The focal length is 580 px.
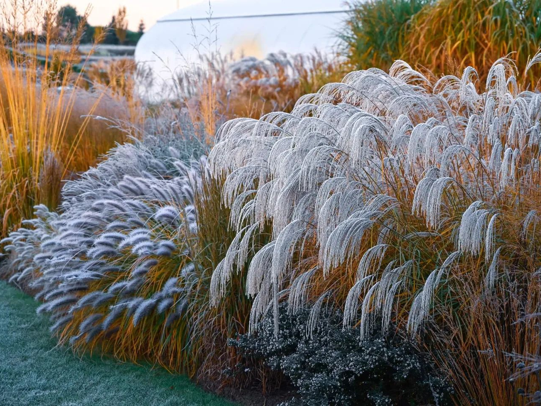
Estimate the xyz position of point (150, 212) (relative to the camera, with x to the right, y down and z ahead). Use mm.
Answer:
(-921, 70, 4456)

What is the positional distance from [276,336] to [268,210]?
641 mm

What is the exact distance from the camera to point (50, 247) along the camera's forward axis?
170 inches

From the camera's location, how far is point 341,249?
245cm

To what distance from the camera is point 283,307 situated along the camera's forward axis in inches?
126

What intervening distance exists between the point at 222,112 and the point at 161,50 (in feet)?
39.2

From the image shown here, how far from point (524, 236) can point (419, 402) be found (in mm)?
886

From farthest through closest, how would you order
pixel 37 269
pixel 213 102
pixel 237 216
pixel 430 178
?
pixel 213 102
pixel 37 269
pixel 237 216
pixel 430 178

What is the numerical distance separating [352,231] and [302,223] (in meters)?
0.44

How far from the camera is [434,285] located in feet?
7.88

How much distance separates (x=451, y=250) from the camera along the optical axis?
9.19ft

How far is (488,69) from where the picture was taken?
7.13 m

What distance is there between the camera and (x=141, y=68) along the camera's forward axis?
11.2m

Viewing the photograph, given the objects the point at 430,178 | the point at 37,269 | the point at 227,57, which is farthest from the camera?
the point at 227,57

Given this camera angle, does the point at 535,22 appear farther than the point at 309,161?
Yes

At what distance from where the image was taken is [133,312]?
3.69m

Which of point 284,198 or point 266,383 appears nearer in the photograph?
point 284,198

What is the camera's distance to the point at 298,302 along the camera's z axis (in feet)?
10.00

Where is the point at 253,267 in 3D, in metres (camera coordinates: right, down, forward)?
(-0.08, 0.30, 2.74)

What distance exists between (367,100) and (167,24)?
657 inches

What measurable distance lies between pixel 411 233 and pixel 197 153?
3.57 m

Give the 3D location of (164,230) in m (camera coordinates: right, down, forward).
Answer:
(-0.76, 0.20, 4.19)

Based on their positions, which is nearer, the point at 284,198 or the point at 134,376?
the point at 284,198
